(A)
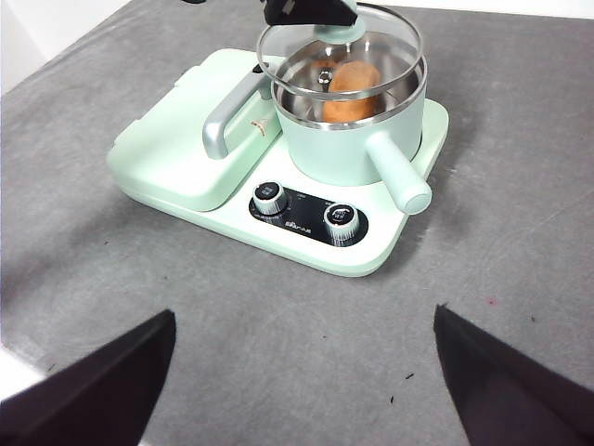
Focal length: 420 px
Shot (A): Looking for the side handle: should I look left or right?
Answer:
Right
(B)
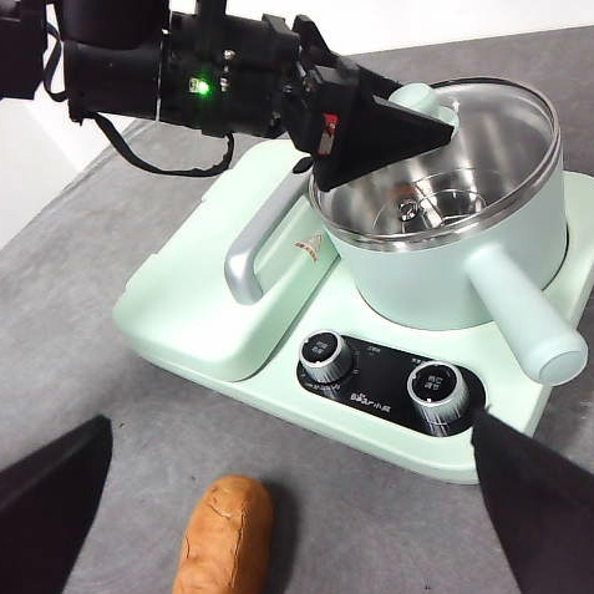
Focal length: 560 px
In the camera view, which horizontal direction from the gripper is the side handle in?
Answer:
Right
